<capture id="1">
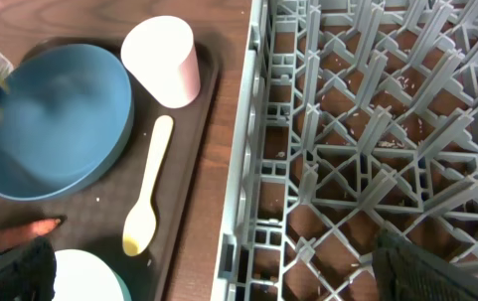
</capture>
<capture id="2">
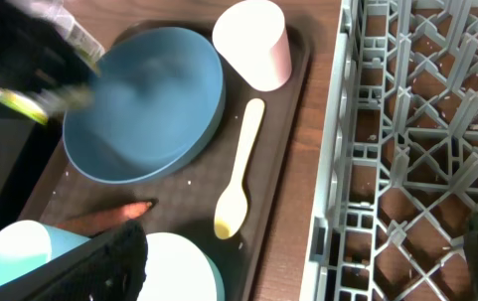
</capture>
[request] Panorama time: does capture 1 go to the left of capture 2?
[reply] no
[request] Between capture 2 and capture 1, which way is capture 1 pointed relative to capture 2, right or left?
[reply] right
